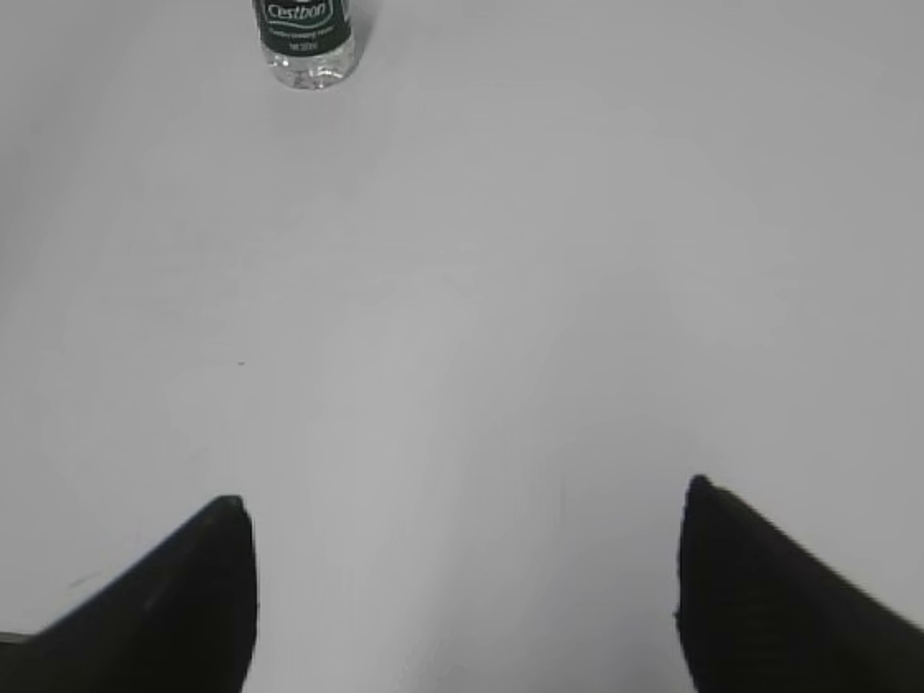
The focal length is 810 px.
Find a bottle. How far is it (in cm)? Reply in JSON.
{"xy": [308, 37], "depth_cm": 50.8}
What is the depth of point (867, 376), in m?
0.406
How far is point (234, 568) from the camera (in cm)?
10.9
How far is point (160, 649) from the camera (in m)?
0.087
